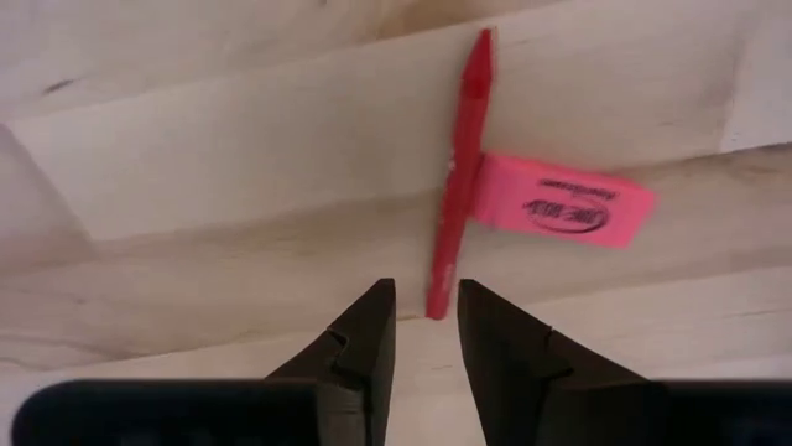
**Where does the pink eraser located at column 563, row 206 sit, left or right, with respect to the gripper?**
Right.

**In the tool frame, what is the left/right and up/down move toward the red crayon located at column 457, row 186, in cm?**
Right 0.7cm; up 2.7cm.

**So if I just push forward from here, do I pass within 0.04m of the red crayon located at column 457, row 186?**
Yes.

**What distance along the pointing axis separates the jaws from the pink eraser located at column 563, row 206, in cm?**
1.1cm.

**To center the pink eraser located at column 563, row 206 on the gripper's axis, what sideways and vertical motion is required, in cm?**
Right 3.7cm; up 2.2cm.

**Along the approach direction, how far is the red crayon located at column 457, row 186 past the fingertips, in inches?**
0.5in.

